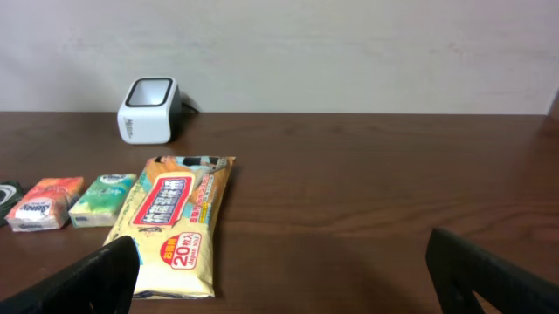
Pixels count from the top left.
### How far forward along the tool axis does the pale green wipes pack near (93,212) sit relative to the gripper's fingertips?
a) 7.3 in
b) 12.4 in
a

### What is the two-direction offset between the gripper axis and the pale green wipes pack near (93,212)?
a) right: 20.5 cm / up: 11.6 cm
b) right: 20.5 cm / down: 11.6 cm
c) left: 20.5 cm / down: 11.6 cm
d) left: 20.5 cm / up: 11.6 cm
c

